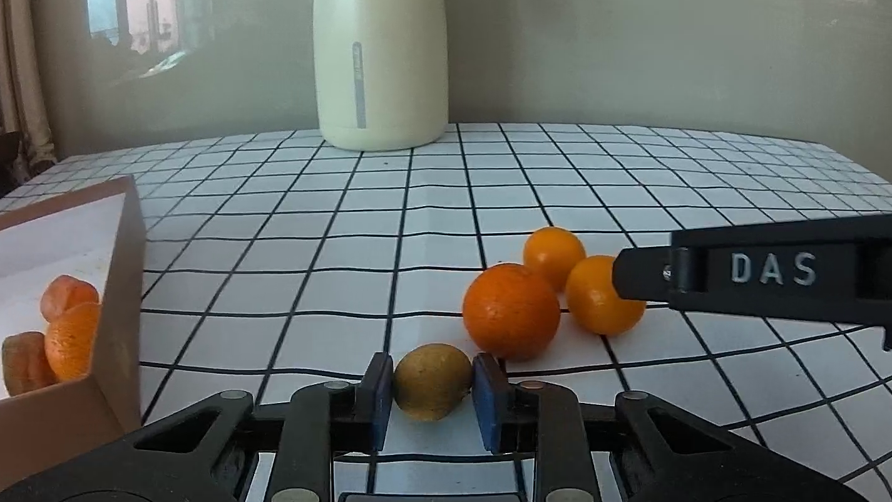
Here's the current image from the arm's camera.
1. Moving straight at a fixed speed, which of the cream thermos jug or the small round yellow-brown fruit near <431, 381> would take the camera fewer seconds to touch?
The small round yellow-brown fruit
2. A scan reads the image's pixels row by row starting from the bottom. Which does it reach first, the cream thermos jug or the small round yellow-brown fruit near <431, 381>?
The small round yellow-brown fruit
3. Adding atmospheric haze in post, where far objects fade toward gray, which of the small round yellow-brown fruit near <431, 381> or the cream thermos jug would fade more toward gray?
The cream thermos jug
